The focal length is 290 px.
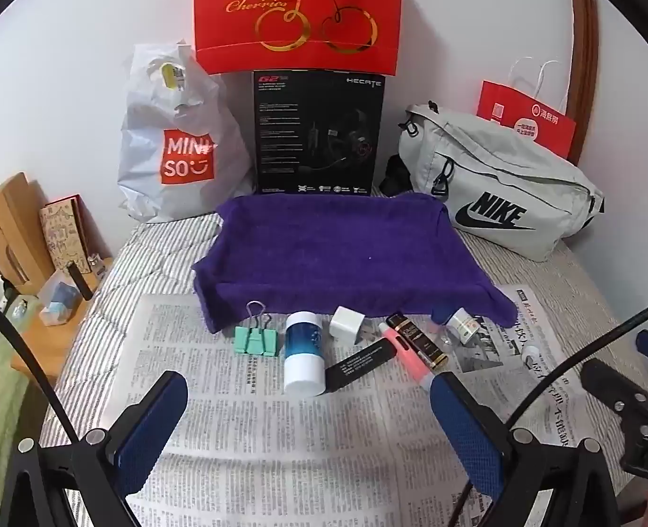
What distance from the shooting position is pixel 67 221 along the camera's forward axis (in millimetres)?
521

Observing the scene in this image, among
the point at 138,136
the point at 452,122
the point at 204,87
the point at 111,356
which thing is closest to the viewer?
the point at 111,356

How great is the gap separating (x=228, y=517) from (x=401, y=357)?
0.709 feet

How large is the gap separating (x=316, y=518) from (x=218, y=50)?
56.8 centimetres

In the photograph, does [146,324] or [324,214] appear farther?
[324,214]

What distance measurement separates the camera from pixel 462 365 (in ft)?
0.890

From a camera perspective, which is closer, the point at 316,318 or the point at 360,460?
the point at 360,460

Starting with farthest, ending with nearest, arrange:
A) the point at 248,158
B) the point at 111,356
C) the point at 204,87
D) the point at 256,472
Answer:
the point at 248,158
the point at 204,87
the point at 111,356
the point at 256,472

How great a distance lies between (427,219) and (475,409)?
16.28 inches

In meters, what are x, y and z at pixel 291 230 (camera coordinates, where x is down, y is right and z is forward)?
(-0.050, -0.048, 0.431)

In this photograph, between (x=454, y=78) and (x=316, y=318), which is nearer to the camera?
(x=316, y=318)

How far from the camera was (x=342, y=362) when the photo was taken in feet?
0.856

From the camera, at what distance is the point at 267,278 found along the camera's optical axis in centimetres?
34.8

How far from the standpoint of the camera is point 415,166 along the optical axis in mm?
487

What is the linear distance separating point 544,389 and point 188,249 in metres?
0.506

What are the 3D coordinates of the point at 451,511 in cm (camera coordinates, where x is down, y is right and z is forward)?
(19.6, 10.9, 15.3)

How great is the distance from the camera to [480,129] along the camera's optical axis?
39.6cm

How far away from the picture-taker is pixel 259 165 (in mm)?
473

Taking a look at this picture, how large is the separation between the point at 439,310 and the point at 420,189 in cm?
26.8

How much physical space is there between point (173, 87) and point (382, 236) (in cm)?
35.9

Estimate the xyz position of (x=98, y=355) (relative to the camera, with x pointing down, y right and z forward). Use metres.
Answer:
(0.098, -0.257, 0.245)

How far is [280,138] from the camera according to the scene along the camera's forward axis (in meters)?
0.447

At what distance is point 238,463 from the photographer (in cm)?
18.2
